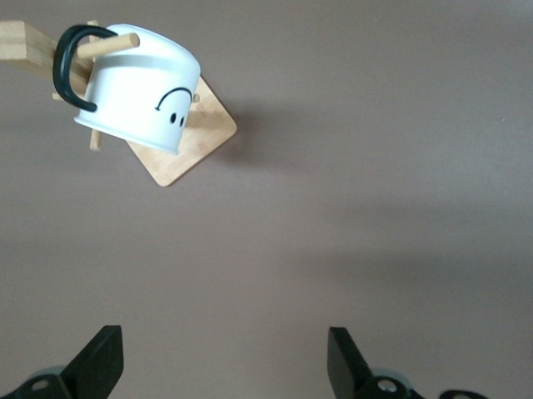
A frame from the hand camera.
Input: To grab the cup, do I steer left or right?
A. right B. left
Output: B
Input: how much do we shift the wrist sideways to center the fingers on the black handle
A. 0.119 metres to the left B. 0.119 metres to the right
Output: A
Input: what's the forward distance to the cup from the fingertips along the approach axis
A. 0.250 metres B. 0.124 metres C. 0.506 metres D. 1.021 metres
Output: B
Input: fingertips to the black handle, forward component along the gripper's pointing direction only?
A. 0.053 metres B. 0.184 metres C. 0.099 metres D. 0.342 metres
Output: C
